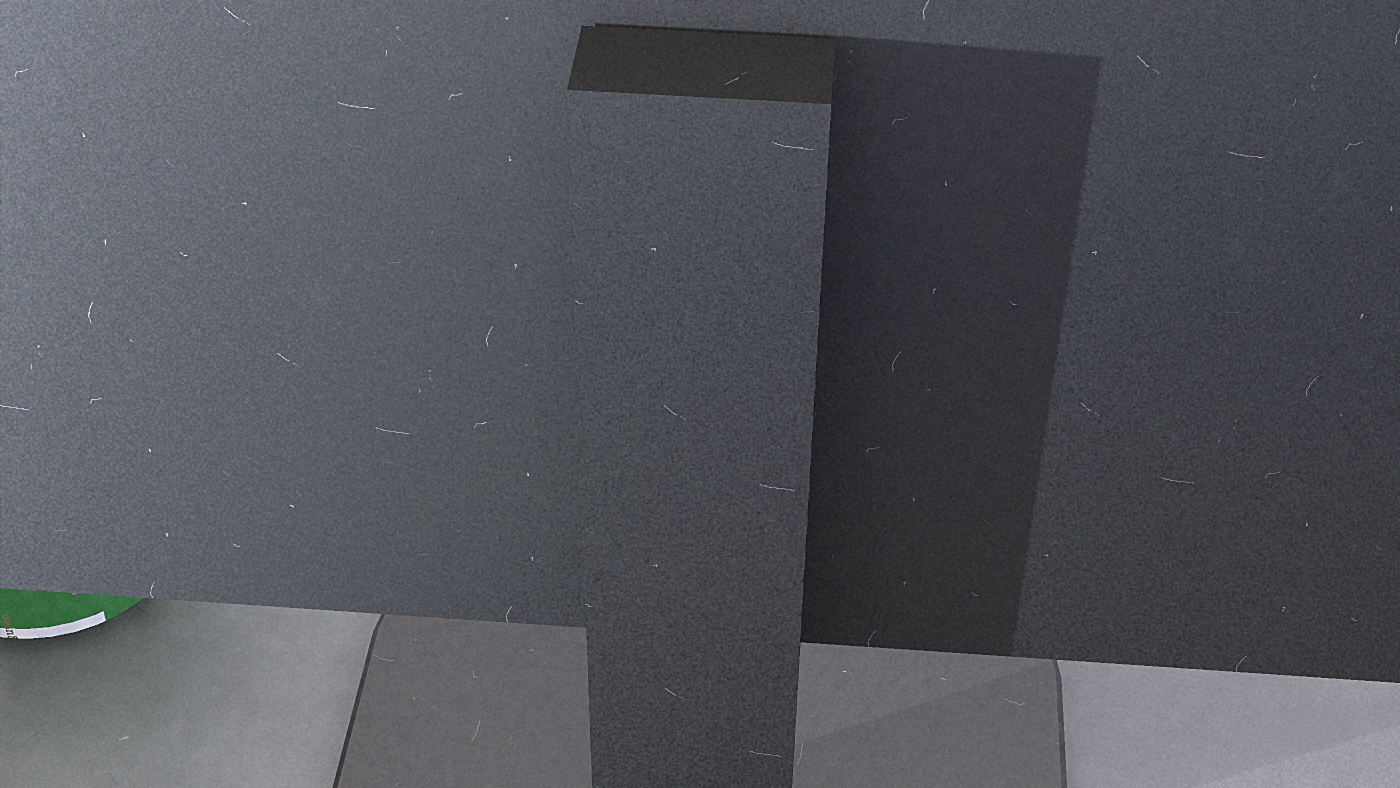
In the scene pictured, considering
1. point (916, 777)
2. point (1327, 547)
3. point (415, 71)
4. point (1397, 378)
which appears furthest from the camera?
point (916, 777)

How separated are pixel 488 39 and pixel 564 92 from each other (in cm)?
2.1

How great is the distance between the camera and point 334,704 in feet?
2.30

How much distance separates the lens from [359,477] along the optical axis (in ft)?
1.90

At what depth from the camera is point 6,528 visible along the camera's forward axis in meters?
0.60

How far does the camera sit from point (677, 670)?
0.58 meters

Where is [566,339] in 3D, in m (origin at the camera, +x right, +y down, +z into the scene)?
(-0.033, -0.013, 0.543)

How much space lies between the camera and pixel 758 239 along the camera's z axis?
1.589 feet

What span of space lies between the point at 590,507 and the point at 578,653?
0.17m

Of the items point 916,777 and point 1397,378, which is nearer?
point 1397,378

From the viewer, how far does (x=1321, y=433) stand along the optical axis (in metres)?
0.54

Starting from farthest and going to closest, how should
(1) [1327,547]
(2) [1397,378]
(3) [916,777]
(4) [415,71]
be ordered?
(3) [916,777]
(1) [1327,547]
(2) [1397,378]
(4) [415,71]

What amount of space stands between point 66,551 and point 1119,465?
0.932 ft

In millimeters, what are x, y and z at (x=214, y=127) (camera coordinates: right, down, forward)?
(-111, -61, 509)

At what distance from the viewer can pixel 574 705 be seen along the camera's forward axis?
689 mm

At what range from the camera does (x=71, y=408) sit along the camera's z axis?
0.57 m

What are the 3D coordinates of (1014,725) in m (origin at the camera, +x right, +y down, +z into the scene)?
(0.097, 0.102, 0.685)

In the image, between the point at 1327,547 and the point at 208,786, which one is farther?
the point at 208,786

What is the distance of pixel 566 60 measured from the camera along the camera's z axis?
1.605ft

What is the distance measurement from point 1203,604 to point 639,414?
6.61 inches

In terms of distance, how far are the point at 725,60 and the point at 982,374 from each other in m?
0.11

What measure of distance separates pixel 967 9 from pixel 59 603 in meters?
0.38
